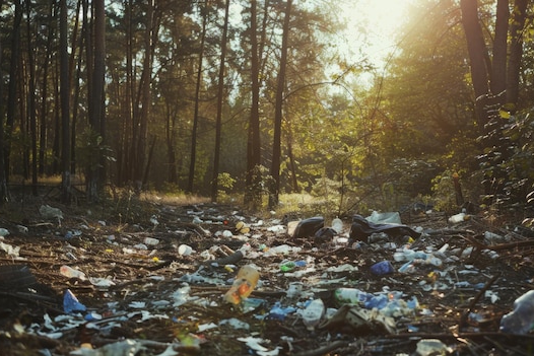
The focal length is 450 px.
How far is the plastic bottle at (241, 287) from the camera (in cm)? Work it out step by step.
Edge pixels: (254, 265), (232, 304)
Physical size ≈ 35.1 cm
Size in the image = √((254 - 232)² + (304 - 265)²) = 45 px
Depth = focal length · physical size / size in the image = 450 · 35.1 / 45 = 351.0 cm
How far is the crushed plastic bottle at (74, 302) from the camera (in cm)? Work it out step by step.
Edge pixels: (64, 290), (84, 312)
Physical size ≈ 19.6 cm
Size in the image = √((84 - 64)² + (312 - 290)²) = 30 px
Depth = focal length · physical size / size in the image = 450 · 19.6 / 30 = 294.0 cm
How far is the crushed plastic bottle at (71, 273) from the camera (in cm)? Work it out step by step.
Edge pixels: (59, 268), (86, 278)
Physical size ≈ 25.1 cm
Size in the image = √((86 - 59)² + (278 - 268)²) = 29 px
Depth = focal length · physical size / size in the image = 450 · 25.1 / 29 = 389.5 cm
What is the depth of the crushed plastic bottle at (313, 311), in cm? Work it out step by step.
Edge pixels: (313, 299), (313, 328)
Physical size ≈ 19.1 cm
Size in the image = 328 - 299 = 29 px
Depth = focal length · physical size / size in the image = 450 · 19.1 / 29 = 296.4 cm
